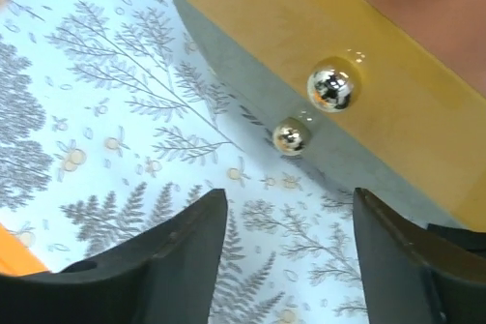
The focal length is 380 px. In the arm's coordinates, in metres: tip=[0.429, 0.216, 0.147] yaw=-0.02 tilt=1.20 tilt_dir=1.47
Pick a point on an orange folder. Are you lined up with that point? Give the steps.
Orange folder: pixel (7, 256)
Spot straight below the gripper: (251, 231)
Error right in the picture ~ -0.152 m
Error up in the picture ~ -0.021 m
Picture right, in the arm's axes = (cos(yaw), sin(yaw)) = (cos(-0.02), sin(-0.02)) = (1.000, -0.020)
Picture up, in the arm's axes = (-sin(yaw), cos(yaw)) = (0.020, 1.000)
Move = error right * picture right + error up * picture up = -0.152 * (1.000, -0.020) + (-0.021) * (0.020, 1.000) = (-0.152, -0.018) m
Target = tip + move = (0.429, 0.216) + (-0.152, -0.018) = (0.277, 0.198) m
Length of the move = sqrt((-0.152)**2 + (-0.018)**2) = 0.153 m
Lined up (within 0.02 m)? 0.153 >= 0.02, so no
